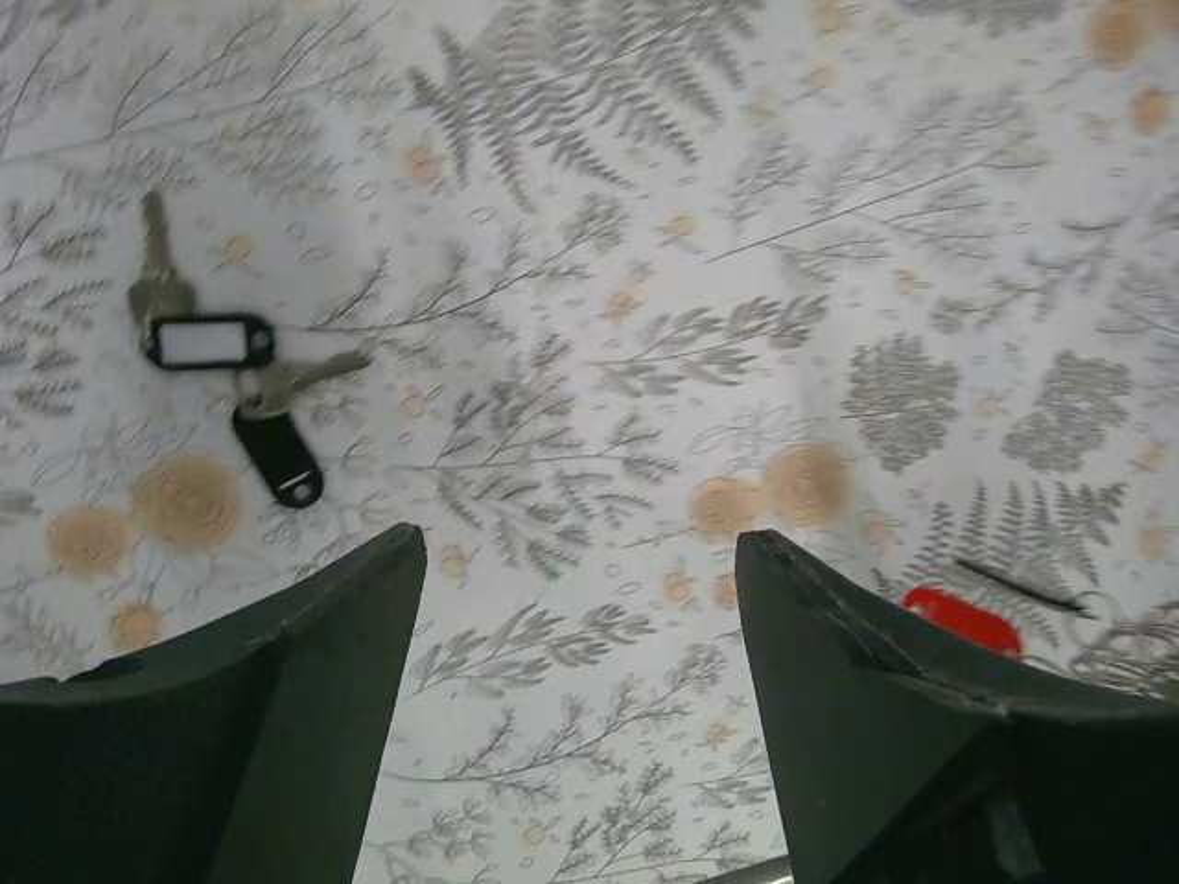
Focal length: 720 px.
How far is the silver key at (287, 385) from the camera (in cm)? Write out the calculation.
Physical size ≈ 5.2 cm
Opposite edges: (240, 400), (370, 359)
Apparent size = √((370 - 240)² + (400 - 359)²) = 136 px
Depth = focal length × physical size / apparent size = 720 × 5.2 / 136 = 27.5 cm
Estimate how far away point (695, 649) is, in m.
0.327
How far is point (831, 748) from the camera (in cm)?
9.4
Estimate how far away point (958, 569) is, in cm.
34.5
